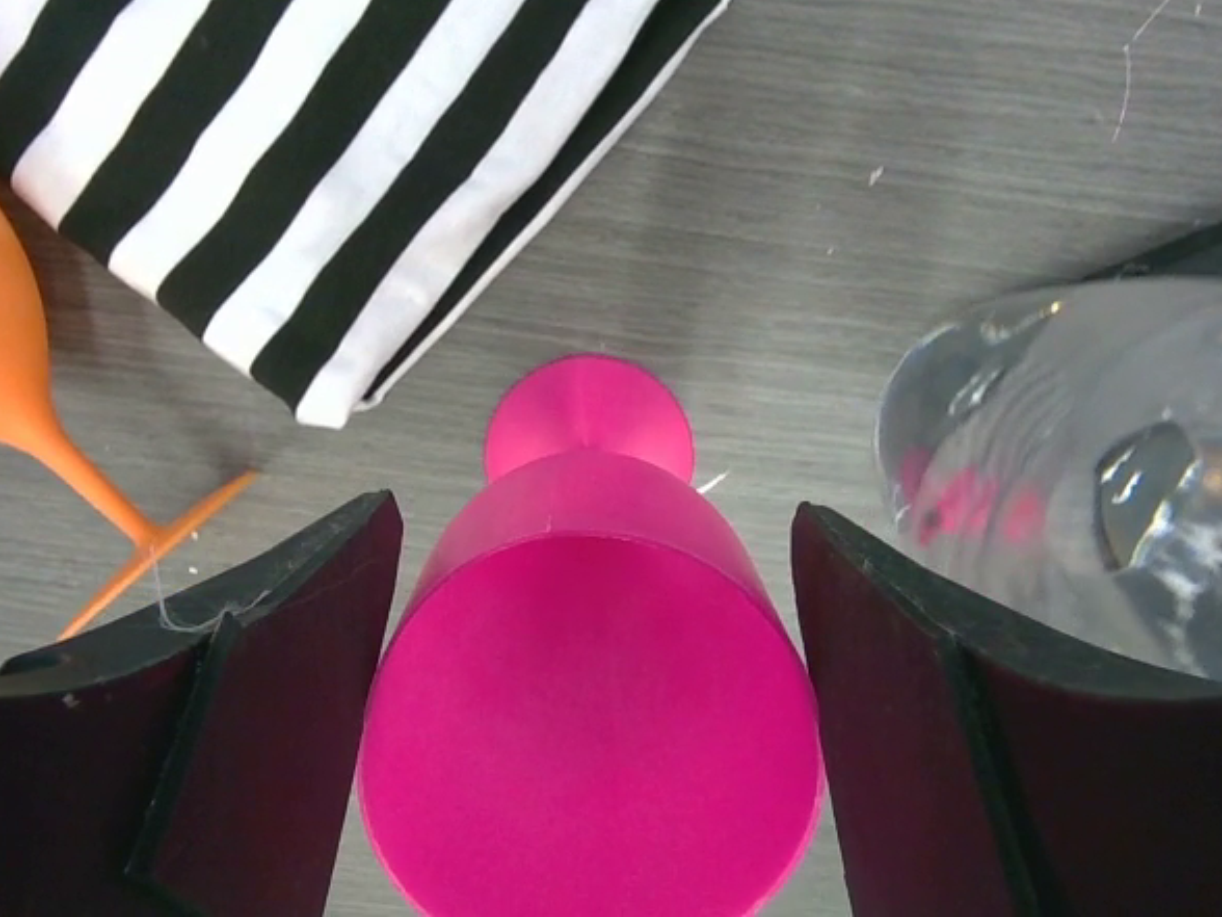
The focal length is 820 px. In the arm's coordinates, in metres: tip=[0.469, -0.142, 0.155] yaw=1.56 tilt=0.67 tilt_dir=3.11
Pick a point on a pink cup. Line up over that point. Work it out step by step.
Pink cup: pixel (589, 745)
Where the gripper would land: (592, 514)
Gap right in the picture ≈ -0.001 m
Gap up in the picture ≈ -0.028 m
Picture right, in the arm's axes = (cos(yaw), sin(yaw)) = (cos(1.56), sin(1.56)) = (0.011, 1.000)
Picture up, in the arm's axes = (-sin(yaw), cos(yaw)) = (-1.000, 0.011)
Move = gap right · picture right + gap up · picture up = -0.001 · (0.011, 1.000) + (-0.028) · (-1.000, 0.011) = (0.028, -0.001) m
Goal = tip + move = (0.469, -0.142) + (0.028, -0.001) = (0.497, -0.143) m
Length of the move = √(0.028² + (-0.001)²) = 0.028 m
Lined up before the move (within 0.02 m)? 0.028 ≥ 0.02, so no
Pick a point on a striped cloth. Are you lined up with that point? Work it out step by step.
Striped cloth: pixel (302, 125)
Where the gripper would land: (592, 514)
Gap right in the picture ≈ -0.092 m
Gap up in the picture ≈ 0.084 m
Picture right, in the arm's axes = (cos(yaw), sin(yaw)) = (cos(1.56), sin(1.56)) = (0.011, 1.000)
Picture up, in the arm's axes = (-sin(yaw), cos(yaw)) = (-1.000, 0.011)
Move = gap right · picture right + gap up · picture up = -0.092 · (0.011, 1.000) + 0.084 · (-1.000, 0.011) = (-0.085, -0.091) m
Goal = tip + move = (0.469, -0.142) + (-0.085, -0.091) = (0.384, -0.233) m
Length of the move = √((-0.085)² + (-0.091)²) = 0.125 m
Lined up (within 0.02 m)? 0.125 ≥ 0.02, so no
